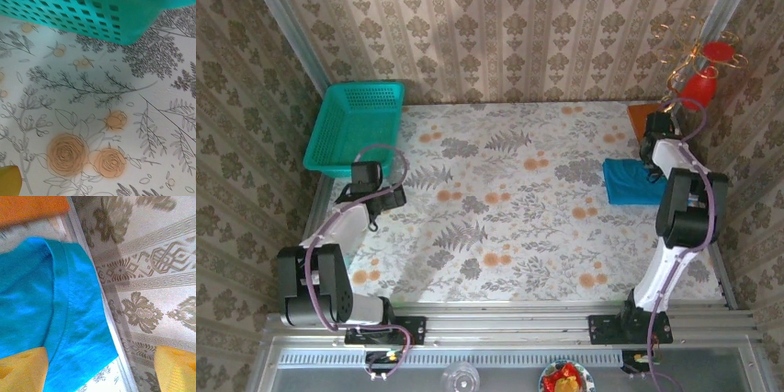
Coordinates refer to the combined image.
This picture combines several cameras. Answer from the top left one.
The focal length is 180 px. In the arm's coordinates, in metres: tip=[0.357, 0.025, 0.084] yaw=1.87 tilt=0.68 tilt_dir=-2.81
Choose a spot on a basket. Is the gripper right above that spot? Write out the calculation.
Basket: pixel (94, 16)
Going straight down, the gripper lands at: (109, 163)
Offset right in the picture ≈ -0.008 m
Offset up in the picture ≈ 0.106 m
Picture right, in the arm's axes = (cos(yaw), sin(yaw)) = (cos(1.87), sin(1.87)) = (-0.295, 0.956)
Picture up, in the arm's axes = (-sin(yaw), cos(yaw)) = (-0.956, -0.295)
Move = offset right * picture right + offset up * picture up = -0.008 * (-0.295, 0.956) + 0.106 * (-0.956, -0.295) = (-0.099, -0.039) m
Goal = tip + move = (0.357, 0.025) + (-0.099, -0.039) = (0.258, -0.014) m
Length of the move = sqrt((-0.099)^2 + (-0.039)^2) = 0.106 m
Lined up (within 0.02 m)? 0.106 >= 0.02, so no
